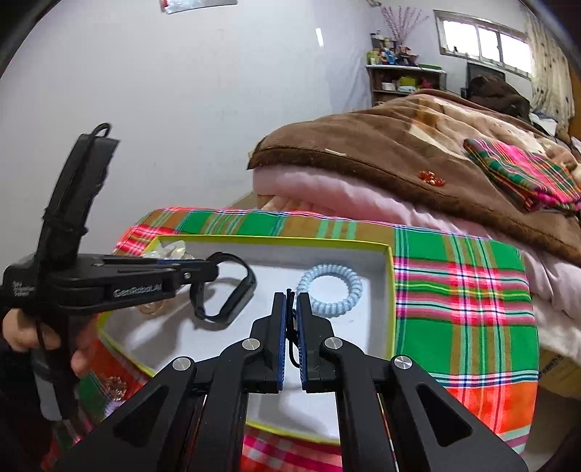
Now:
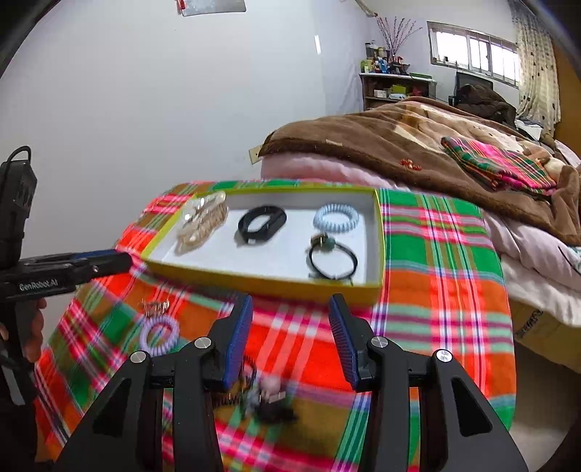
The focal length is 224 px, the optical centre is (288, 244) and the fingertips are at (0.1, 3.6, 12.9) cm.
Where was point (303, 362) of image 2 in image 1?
out of view
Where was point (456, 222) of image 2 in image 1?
[495, 285]
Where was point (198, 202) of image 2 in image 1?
[157, 251]
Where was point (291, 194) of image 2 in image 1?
[269, 246]
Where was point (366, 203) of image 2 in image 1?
[374, 260]
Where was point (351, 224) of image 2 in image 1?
[349, 302]
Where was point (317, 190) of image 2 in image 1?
[304, 242]
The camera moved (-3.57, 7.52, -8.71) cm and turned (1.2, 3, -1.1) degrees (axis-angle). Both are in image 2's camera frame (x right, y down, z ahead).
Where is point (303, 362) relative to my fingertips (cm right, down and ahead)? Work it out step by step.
Match in image 1: out of view, so can't triangulate
Estimated depth ~ 15.9 cm
Right of the camera ~ 1.2 cm
Down from the camera ~ 9.3 cm
Offset = (right, down, depth) - fingertips = (1.2, 9.3, 15.9) - (0.1, 3.6, 12.9) = (1.1, 5.7, 3.0) cm
Would closing now pinch that exact spot? no
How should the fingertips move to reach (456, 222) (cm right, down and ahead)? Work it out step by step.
Match in image 1: (495, 285)
Lens distortion: too large to triangulate
Estimated depth ~ 23.8 cm
Right of the camera ~ 22.5 cm
Down from the camera ~ -2.9 cm
Offset = (right, down, depth) - fingertips = (22.5, -2.9, 23.8) - (0.1, 3.6, 12.9) = (22.4, -6.5, 10.9) cm
Would closing now pinch that exact spot? no
